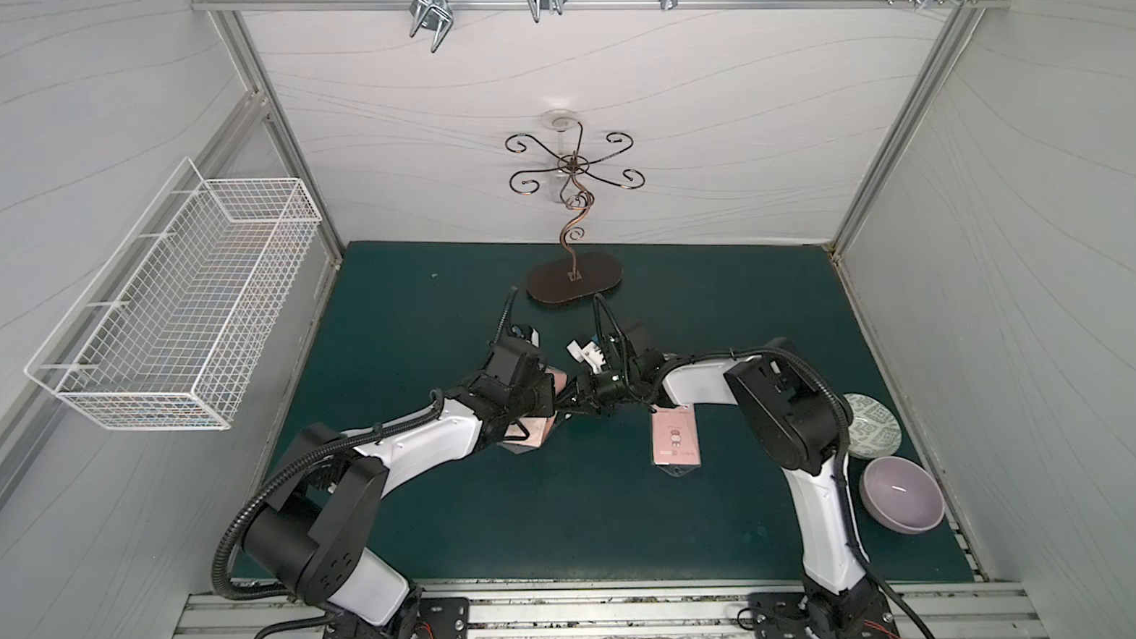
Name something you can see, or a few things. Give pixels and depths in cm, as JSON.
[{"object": "lilac bowl", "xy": [888, 491], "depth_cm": 85.7}, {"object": "brown metal hook stand", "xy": [566, 281], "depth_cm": 115.9}]
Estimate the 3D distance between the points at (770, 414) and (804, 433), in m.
0.040
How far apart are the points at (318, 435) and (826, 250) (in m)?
1.175
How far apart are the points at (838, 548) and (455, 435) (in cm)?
47.0
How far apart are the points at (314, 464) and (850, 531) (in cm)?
58.4
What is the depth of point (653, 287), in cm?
117.7
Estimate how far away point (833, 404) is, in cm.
52.4
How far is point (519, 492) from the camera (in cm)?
86.7
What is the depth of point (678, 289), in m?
1.182
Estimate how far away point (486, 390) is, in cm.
71.8
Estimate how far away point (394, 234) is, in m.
1.233
